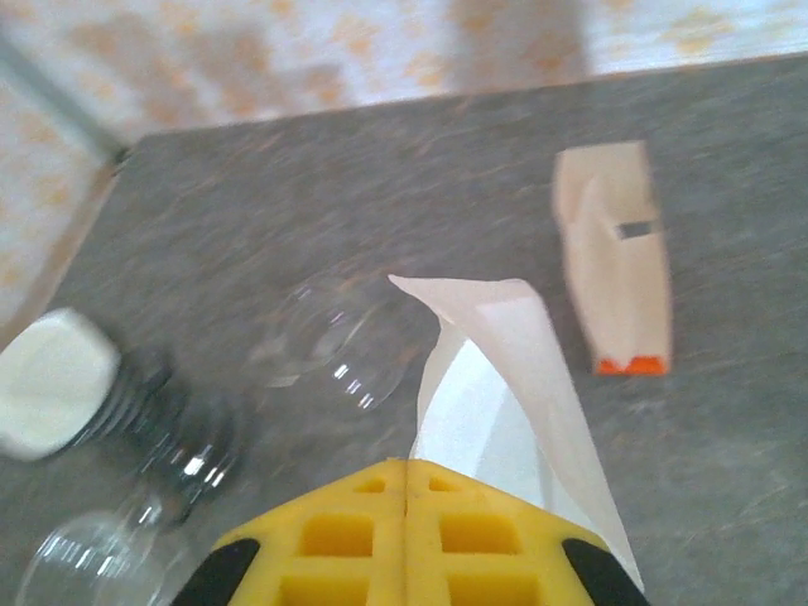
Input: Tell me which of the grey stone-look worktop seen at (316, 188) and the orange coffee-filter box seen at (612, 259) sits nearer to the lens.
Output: The nearer one is the orange coffee-filter box.
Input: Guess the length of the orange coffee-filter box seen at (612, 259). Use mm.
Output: That's around 178 mm.
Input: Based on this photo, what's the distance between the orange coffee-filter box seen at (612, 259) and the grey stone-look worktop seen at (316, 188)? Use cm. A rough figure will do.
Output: Estimated: 39 cm.
